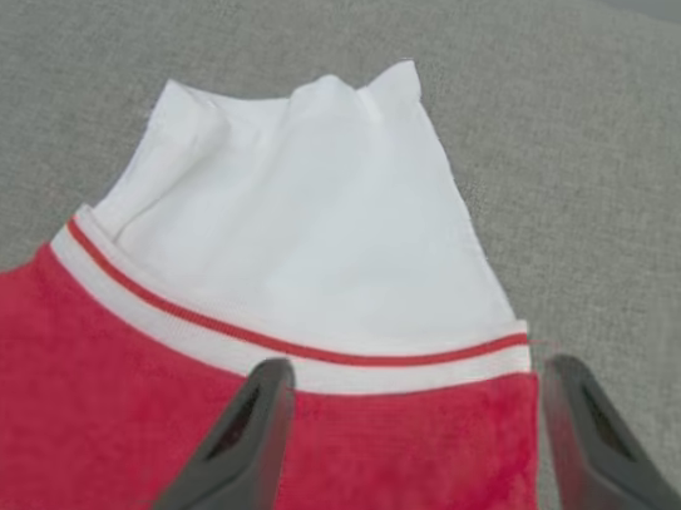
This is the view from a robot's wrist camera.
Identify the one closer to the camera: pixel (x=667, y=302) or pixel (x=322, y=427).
Pixel (x=322, y=427).
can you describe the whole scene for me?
a piece of red cloth with a white band and a thin red stripe lies on a grey, woven-looking surface, with white fabric extending beyond the band. two dark gripper fingers reach in from the bottom edge, one in front of the red cloth and the other near its right edge.
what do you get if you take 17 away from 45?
taking 17 away from 45 leaves 28.
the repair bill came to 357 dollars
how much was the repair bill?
357 dollars
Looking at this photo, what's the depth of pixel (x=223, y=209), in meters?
0.204 metres.
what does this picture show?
a red and white piece of fabric with a striped band lies on a grey textured surface, with two dark gripper fingers at the bottom of the view.
